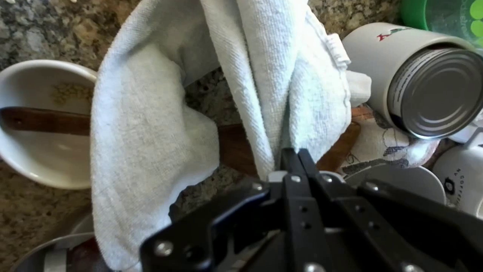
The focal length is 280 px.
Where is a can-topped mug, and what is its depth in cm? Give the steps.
Position in the image: (372, 56)
Opposite edges: (402, 129), (421, 30)
Size in pixels = √((421 − 402)² + (129 − 30)²) = 101 px
Real size ≈ 8.8 cm
Depth = focal length × real size ÷ size in pixels = 280 × 8.8 ÷ 101 = 24.4 cm
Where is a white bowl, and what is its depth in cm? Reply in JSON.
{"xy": [45, 150], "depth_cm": 27.8}
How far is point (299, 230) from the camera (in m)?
0.09
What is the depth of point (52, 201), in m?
0.36
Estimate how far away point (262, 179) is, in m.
0.17
